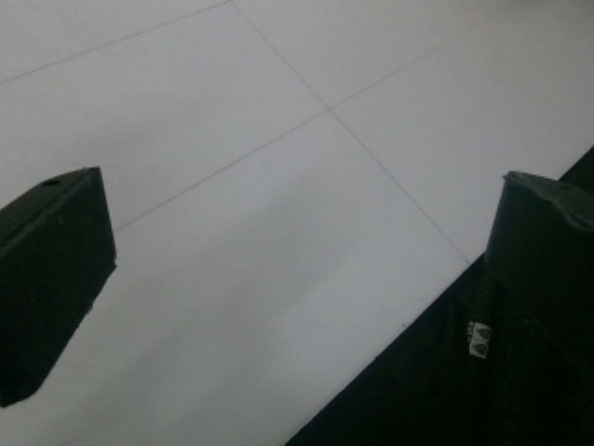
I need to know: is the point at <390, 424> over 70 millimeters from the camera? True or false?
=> True.
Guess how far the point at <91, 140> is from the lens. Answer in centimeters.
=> 17.9
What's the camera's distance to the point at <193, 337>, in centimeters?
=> 15.5
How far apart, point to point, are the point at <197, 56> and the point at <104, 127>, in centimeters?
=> 6.5
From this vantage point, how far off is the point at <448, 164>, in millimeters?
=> 224
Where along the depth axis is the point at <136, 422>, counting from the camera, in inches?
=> 5.5
